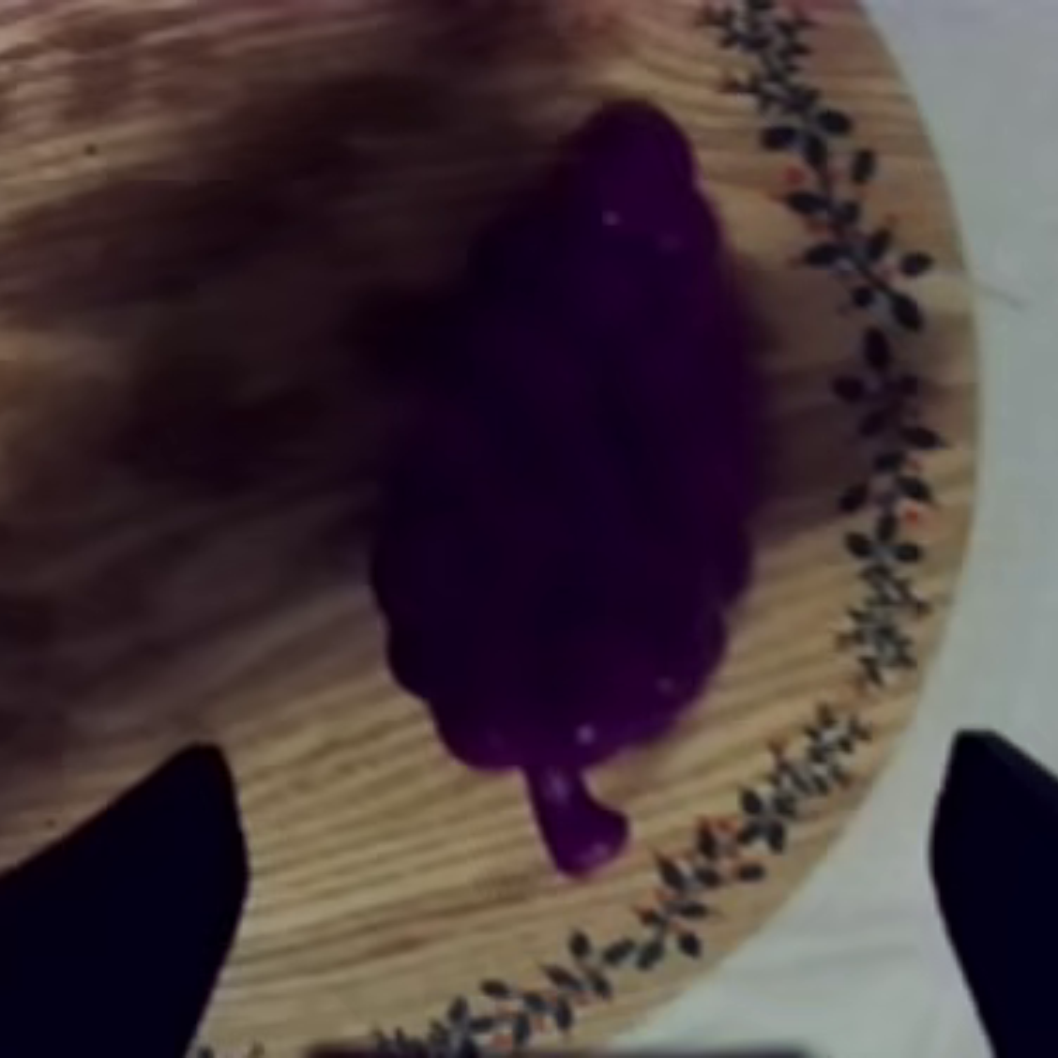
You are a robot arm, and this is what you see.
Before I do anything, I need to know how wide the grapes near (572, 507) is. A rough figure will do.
approximately 0.06 meters
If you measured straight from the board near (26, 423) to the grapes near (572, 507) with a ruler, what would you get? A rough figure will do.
approximately 0.10 meters
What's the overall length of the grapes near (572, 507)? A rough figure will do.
approximately 0.11 meters
